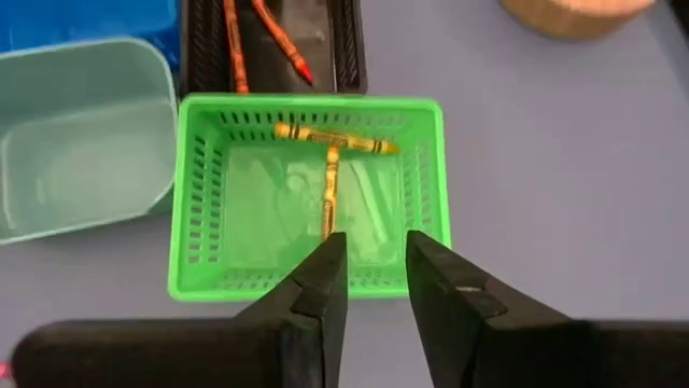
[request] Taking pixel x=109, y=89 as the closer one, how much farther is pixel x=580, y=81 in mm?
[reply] 43 millimeters
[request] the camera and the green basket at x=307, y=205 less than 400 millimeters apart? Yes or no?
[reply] yes
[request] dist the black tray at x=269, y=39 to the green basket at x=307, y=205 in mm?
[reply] 135 millimeters
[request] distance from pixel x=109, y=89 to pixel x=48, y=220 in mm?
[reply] 99 millimeters
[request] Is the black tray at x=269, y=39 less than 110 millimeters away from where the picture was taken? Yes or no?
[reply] no
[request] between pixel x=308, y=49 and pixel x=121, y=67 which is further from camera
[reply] pixel x=308, y=49
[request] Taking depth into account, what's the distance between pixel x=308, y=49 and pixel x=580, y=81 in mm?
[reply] 222 millimeters
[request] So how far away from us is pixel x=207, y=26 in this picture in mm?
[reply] 241 millimeters
